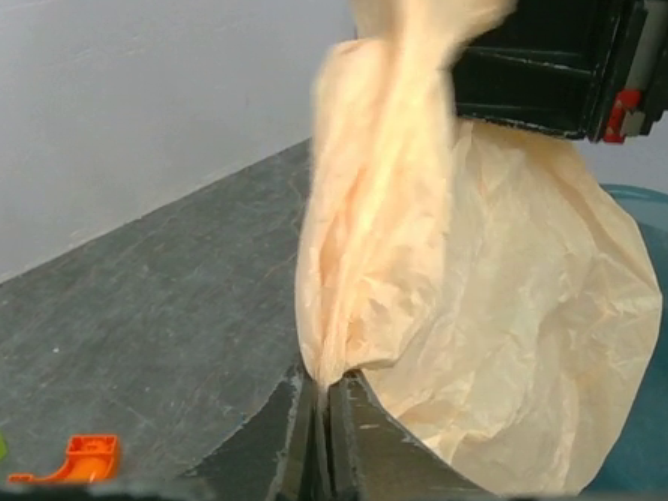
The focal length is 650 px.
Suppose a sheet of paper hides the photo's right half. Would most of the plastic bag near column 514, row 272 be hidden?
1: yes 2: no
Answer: 1
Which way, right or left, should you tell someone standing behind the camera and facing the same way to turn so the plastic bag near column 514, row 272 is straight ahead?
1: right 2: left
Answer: 1
